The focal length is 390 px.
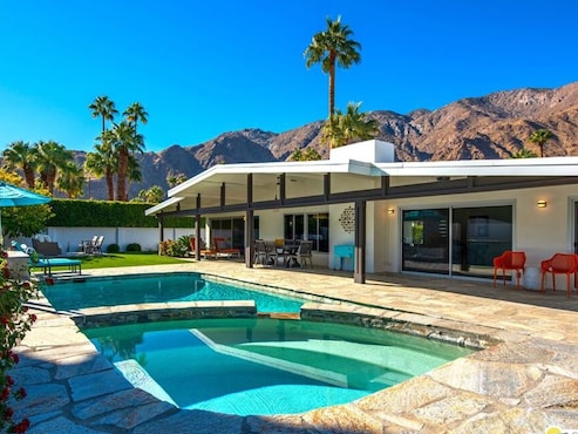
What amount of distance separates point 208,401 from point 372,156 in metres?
9.04

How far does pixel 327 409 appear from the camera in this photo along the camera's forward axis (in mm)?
2945

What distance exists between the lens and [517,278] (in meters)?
9.70

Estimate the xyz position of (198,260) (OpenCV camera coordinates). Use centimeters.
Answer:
(-407, 197, 1719)

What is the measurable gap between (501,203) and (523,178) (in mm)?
2983

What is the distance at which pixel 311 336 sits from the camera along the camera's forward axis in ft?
21.4

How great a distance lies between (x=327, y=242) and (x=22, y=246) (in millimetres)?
10317

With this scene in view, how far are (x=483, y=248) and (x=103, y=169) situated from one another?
88.4 feet

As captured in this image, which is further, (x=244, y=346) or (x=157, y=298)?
(x=157, y=298)

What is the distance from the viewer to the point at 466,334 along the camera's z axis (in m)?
5.52

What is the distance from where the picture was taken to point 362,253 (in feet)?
33.5

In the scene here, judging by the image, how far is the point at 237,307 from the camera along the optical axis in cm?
714

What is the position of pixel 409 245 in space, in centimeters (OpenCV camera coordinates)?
(372, 90, 1255)

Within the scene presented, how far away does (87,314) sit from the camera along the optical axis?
613cm

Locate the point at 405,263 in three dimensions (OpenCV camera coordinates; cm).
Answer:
(363, 147, 1269)

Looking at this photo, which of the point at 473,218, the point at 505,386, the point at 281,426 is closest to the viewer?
the point at 281,426

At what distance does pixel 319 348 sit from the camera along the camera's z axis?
19.5 feet

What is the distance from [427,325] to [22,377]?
509 cm

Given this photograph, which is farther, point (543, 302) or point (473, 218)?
point (473, 218)

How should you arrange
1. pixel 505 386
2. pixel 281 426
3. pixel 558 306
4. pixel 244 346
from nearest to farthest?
1. pixel 281 426
2. pixel 505 386
3. pixel 244 346
4. pixel 558 306

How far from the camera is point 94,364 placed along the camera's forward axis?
12.0 ft

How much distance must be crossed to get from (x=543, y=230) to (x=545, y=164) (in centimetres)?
363

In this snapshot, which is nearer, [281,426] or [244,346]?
[281,426]
